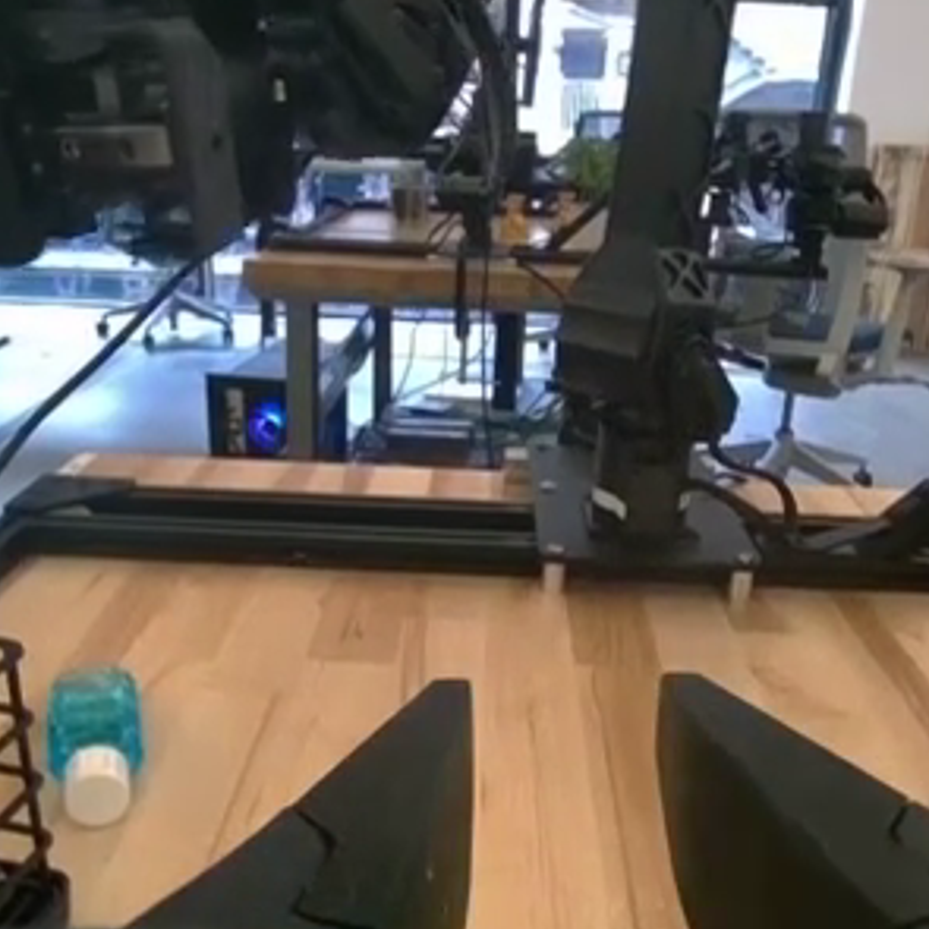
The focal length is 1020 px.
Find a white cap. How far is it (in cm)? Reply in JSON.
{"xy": [102, 773], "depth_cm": 37.5}
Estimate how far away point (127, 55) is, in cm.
25.2
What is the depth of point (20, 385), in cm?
399.8
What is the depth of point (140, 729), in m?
0.42
